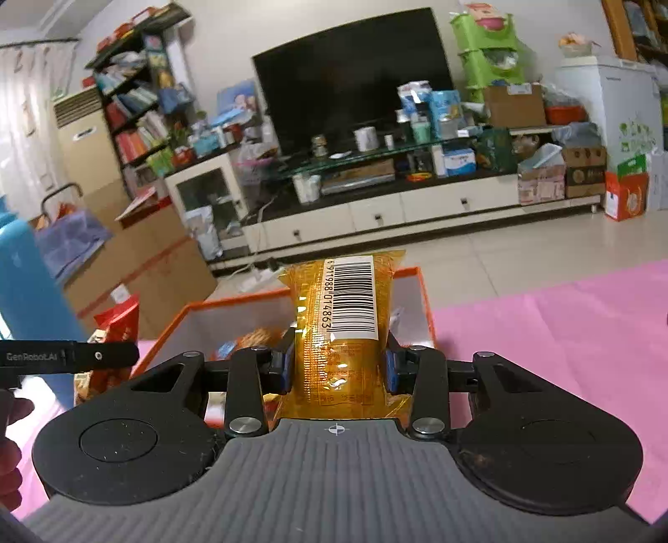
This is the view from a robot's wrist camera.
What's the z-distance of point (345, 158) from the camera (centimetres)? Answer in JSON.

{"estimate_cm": 140.6}

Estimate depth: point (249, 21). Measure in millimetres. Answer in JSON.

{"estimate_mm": 1544}

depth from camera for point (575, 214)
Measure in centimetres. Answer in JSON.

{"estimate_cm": 128.1}

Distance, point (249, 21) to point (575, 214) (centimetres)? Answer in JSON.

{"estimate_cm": 230.0}

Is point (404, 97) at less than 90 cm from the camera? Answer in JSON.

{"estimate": false}

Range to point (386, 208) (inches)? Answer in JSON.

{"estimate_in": 55.1}

